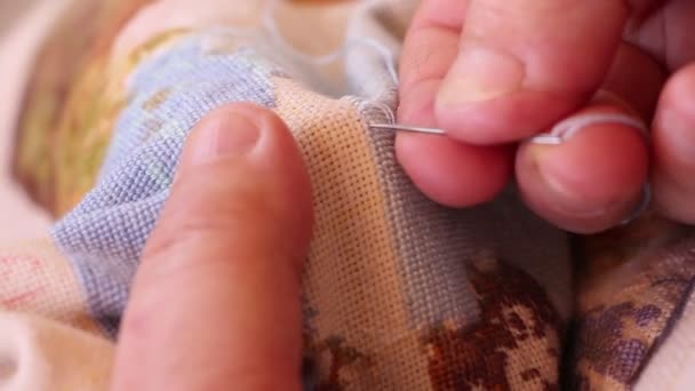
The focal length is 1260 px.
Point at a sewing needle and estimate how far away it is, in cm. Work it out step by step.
Location: (436, 130)
Endpoints: (369, 126), (561, 142)
Span in the image = sqrt((561 - 369)^2 + (142 - 126)^2) = 193 px
Actual span ≈ 2.6 cm
Distance = focal length * actual span / span in the image = 1260 * 2.6 / 193 = 17.0 cm
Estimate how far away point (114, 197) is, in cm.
18.6
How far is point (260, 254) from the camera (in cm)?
16.0
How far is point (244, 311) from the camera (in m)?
0.155
